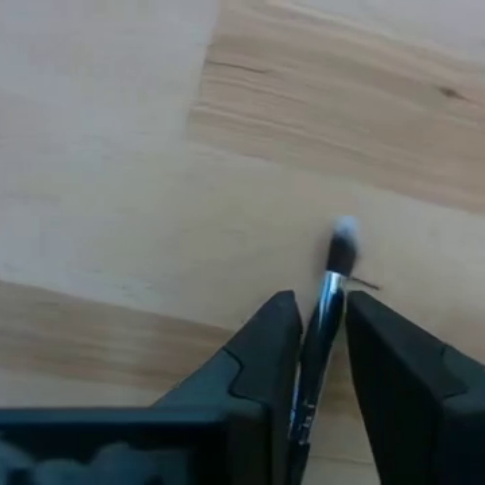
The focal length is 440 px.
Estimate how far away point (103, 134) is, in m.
0.111
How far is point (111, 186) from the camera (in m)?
0.110
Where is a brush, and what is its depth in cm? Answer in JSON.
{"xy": [342, 256], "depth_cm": 11.4}
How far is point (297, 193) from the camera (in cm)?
11.6
